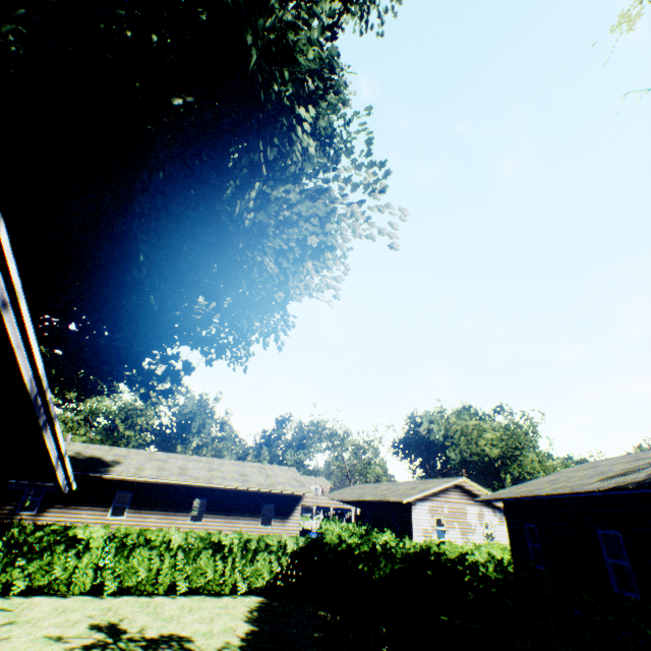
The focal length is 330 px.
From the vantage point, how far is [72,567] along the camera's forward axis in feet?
40.7

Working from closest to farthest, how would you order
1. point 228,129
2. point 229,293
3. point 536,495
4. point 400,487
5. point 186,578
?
point 228,129, point 229,293, point 536,495, point 186,578, point 400,487

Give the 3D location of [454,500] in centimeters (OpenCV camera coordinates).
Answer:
(1102, 1503, 2788)

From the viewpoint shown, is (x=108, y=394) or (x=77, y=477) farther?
(x=77, y=477)

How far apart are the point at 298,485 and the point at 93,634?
1818 centimetres

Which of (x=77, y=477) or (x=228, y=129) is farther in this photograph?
(x=77, y=477)

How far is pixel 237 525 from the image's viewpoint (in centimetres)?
2367

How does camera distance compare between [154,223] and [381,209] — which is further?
[381,209]

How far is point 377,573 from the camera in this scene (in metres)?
5.74

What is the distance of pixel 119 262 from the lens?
368 inches

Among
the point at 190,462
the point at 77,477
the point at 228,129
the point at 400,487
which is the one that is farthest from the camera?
the point at 400,487

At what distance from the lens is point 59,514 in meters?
20.5

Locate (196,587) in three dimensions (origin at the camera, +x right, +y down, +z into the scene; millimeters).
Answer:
(-5386, 10964, 13625)

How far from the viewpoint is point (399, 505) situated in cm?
2786

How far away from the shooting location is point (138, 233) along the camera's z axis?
8586 mm

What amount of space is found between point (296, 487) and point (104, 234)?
23.1 meters

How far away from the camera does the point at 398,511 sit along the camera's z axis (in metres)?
27.8

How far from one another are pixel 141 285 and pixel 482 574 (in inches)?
411

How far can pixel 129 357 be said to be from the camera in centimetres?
1548

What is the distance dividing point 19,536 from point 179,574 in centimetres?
621

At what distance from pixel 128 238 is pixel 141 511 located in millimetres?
21103

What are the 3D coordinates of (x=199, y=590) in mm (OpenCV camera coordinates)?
(-5246, 11066, 13594)

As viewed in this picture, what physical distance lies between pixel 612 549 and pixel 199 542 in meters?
19.3
